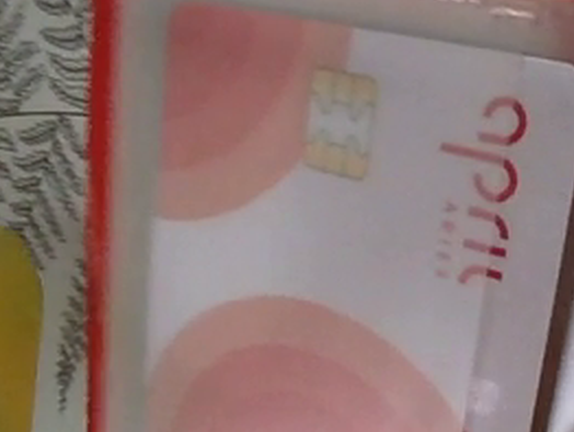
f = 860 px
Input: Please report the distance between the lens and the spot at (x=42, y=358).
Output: 16.2 cm
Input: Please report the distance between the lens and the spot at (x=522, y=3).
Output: 8.7 cm
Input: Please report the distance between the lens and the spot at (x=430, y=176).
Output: 9.5 cm
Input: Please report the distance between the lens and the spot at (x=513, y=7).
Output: 8.7 cm
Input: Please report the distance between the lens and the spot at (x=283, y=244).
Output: 11.1 cm
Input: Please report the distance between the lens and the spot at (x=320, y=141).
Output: 10.5 cm
